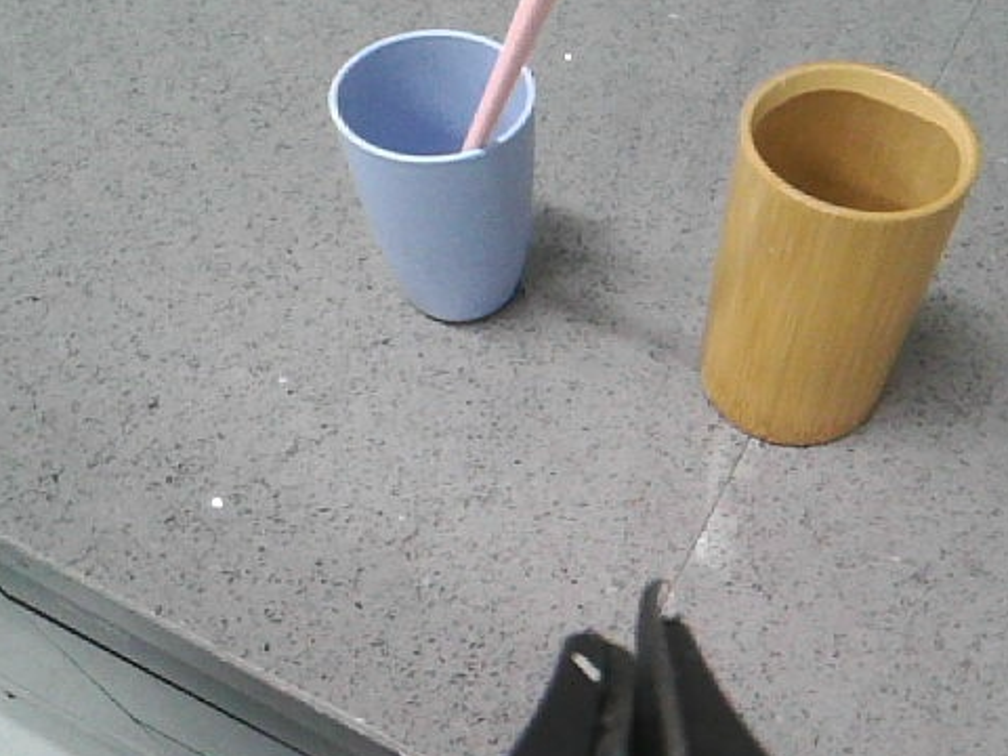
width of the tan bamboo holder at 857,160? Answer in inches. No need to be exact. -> 3 inches.
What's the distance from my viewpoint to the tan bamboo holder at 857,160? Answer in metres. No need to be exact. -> 0.40 metres.
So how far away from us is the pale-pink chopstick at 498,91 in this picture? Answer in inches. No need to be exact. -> 14 inches.
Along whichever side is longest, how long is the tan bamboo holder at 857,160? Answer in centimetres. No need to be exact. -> 15 centimetres.
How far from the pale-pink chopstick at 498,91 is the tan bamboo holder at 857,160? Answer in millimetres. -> 142 millimetres.
